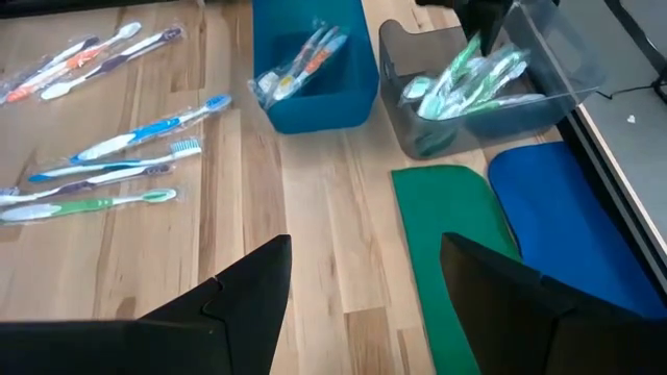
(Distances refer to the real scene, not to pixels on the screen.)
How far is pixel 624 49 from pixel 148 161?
2.13 metres

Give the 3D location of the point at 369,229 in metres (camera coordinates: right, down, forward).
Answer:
(0.030, 0.042, 0.337)

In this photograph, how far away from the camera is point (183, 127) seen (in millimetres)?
395

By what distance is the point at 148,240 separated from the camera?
0.34 meters

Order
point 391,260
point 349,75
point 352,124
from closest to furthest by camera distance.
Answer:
point 391,260 → point 352,124 → point 349,75

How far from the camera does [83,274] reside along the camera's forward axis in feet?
1.06

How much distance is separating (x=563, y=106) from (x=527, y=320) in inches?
13.22

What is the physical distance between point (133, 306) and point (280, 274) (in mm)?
294

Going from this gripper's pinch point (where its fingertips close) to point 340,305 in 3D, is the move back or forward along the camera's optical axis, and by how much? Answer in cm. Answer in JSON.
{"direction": "forward", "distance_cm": 19.6}

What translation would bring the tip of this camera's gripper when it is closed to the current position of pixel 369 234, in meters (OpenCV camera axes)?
(0.019, 0.029, 0.225)

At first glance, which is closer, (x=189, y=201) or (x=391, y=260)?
(x=391, y=260)

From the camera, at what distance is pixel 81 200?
1.159 feet

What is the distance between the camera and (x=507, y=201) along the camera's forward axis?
0.34 metres

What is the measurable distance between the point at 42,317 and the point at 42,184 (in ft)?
0.47

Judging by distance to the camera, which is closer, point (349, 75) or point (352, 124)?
point (352, 124)

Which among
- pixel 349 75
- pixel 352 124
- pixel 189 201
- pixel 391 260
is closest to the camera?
pixel 391 260

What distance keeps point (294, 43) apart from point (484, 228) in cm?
33.2

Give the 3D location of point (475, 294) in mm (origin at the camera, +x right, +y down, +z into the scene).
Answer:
(34, 27, 84)

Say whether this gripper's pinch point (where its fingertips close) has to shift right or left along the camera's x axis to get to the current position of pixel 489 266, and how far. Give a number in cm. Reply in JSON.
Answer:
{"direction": "right", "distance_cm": 2.5}

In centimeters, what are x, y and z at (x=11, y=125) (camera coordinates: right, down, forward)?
(-39.6, -7.4, 40.3)

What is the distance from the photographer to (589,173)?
349 mm

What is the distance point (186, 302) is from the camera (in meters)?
0.06

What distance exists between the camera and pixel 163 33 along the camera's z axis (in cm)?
46.4

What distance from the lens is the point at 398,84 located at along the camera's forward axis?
317 millimetres

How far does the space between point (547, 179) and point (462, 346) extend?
19.6 cm

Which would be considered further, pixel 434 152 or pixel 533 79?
pixel 533 79

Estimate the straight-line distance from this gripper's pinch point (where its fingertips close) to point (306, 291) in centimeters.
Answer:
22.1
